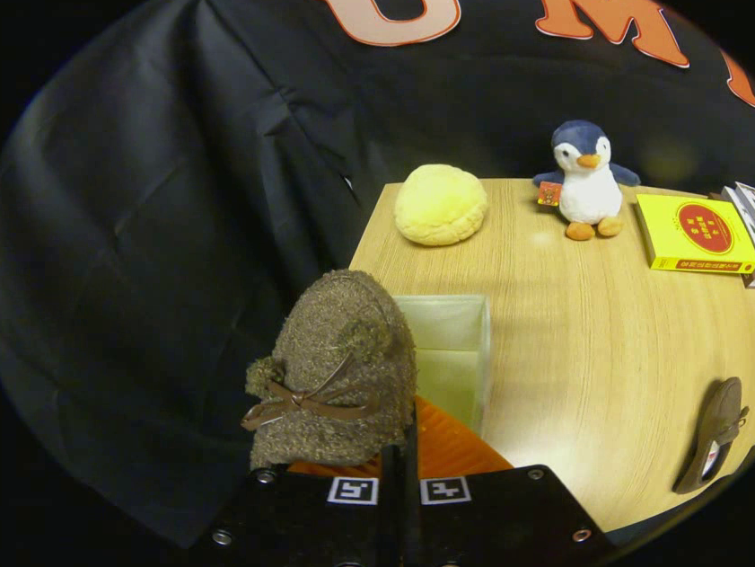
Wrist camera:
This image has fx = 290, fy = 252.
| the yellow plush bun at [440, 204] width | 15.5 centimetres |
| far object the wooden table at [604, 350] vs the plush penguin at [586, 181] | the plush penguin |
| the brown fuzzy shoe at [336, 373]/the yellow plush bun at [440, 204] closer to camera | the brown fuzzy shoe |
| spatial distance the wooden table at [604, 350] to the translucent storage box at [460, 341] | 21.5 centimetres |
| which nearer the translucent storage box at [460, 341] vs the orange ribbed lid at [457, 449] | the orange ribbed lid |
